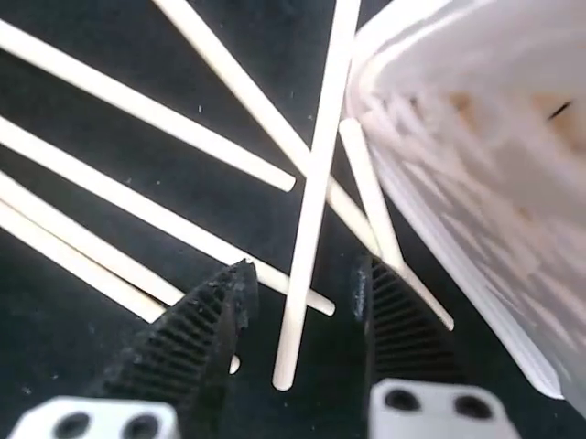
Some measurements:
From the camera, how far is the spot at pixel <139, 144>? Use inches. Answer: Around 4.3 inches.
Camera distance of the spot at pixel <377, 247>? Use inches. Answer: It's 4.8 inches away.
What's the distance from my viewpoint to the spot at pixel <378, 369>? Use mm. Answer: 85 millimetres.
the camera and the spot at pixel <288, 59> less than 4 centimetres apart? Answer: No
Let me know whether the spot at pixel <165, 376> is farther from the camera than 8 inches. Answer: No
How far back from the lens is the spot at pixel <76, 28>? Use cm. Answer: The camera is 10.1 centimetres from the spot at pixel <76, 28>.
